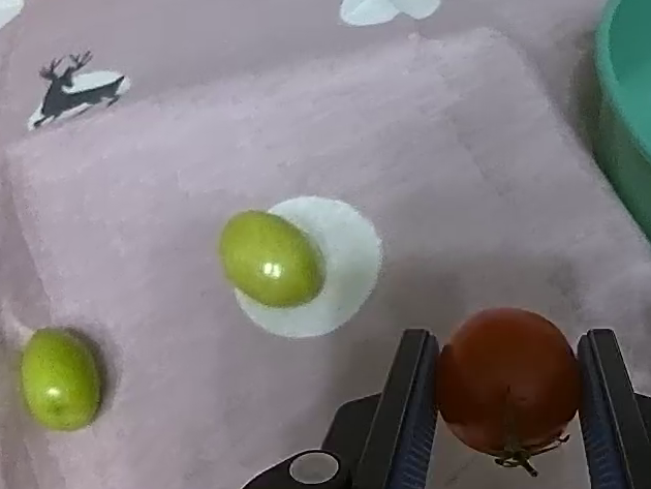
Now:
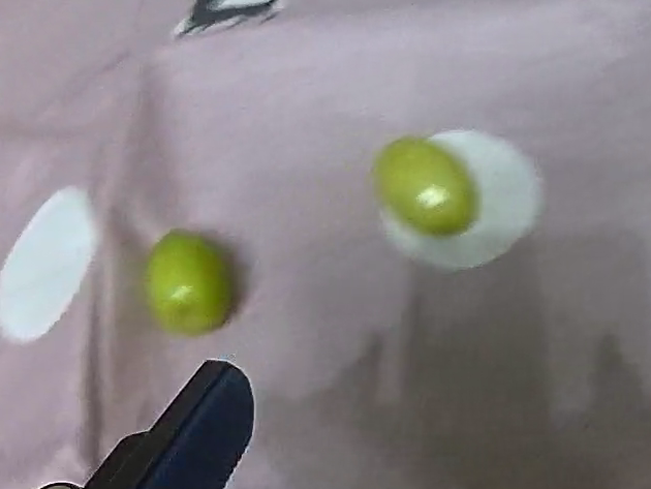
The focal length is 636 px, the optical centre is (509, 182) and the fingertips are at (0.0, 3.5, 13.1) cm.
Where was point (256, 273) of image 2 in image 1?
[122, 362]
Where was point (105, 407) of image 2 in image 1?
out of view
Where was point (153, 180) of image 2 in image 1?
[18, 280]
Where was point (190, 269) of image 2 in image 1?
[60, 365]
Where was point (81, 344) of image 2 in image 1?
out of view
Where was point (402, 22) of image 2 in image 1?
[241, 90]
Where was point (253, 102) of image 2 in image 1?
[105, 189]
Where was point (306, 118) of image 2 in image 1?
[156, 200]
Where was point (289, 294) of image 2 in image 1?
[154, 379]
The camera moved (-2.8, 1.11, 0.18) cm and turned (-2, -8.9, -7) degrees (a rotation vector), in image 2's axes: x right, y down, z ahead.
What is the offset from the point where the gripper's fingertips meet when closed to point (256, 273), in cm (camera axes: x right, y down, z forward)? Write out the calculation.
Match in image 1: (122, 362)
Lens distortion: too large to triangulate
Depth by eye ≈ 24.4 cm
Right of the camera ≈ -10.4 cm
Down from the camera ≈ 3.7 cm
From the fingertips = (right, down, depth) − fingertips = (-10.4, 3.7, 24.4) − (0.0, 3.5, 13.1) = (-10.4, 0.2, 11.3) cm
Would the fingertips close on that exact spot? no
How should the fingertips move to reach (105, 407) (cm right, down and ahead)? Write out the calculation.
Match in image 1: out of view, so can't triangulate
Depth by eye ≈ 18.1 cm
Right of the camera ≈ -14.2 cm
Down from the camera ≈ 7.9 cm
From the fingertips = (right, down, depth) − fingertips = (-14.2, 7.9, 18.1) − (0.0, 3.5, 13.1) = (-14.2, 4.4, 5.0) cm
Would the fingertips close on that exact spot? no
